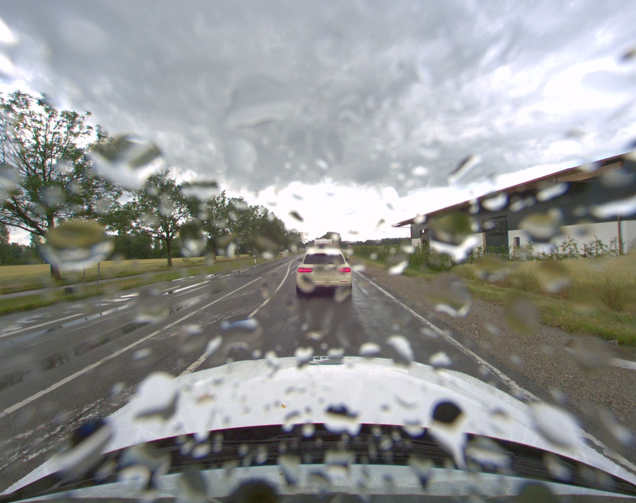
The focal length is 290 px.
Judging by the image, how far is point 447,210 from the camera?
50.8 metres

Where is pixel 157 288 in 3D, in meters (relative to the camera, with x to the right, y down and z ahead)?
(-7.53, 1.70, 13.64)

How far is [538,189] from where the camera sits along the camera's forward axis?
32191 mm

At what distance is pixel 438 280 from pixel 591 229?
23323 millimetres

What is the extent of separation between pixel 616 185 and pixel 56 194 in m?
39.1

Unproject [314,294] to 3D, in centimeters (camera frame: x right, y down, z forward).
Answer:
(-12, 129, 892)

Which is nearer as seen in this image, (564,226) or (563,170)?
(563,170)

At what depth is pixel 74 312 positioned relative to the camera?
27.5 ft

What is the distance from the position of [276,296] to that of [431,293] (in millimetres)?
5159

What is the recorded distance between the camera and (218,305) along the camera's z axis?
820 centimetres

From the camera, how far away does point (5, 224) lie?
693 inches

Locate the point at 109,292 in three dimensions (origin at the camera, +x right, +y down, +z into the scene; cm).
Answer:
(-969, 188, 1350)

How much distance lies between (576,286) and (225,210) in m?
45.4

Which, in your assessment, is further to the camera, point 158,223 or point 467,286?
point 158,223

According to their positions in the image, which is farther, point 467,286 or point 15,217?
point 15,217

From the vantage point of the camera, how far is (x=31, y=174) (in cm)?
1880

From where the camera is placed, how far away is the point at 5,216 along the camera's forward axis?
698 inches

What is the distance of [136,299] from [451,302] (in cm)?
1046

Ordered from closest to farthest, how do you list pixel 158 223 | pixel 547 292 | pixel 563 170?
pixel 547 292
pixel 563 170
pixel 158 223

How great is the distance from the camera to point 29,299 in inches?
469

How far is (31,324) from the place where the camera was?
23.2ft

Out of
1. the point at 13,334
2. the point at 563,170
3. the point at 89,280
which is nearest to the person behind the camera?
the point at 13,334

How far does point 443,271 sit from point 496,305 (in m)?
11.4
